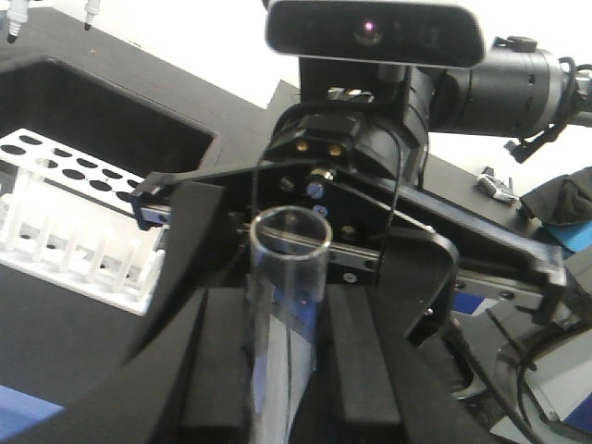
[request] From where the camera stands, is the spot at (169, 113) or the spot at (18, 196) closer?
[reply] the spot at (18, 196)
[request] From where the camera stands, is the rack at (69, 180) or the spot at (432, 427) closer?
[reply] the spot at (432, 427)
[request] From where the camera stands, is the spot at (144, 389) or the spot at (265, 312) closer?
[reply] the spot at (144, 389)
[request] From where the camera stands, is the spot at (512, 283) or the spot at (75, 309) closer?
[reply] the spot at (512, 283)
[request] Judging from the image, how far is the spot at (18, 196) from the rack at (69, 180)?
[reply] 5.1 cm
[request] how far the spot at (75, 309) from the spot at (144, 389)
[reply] 42.2 cm
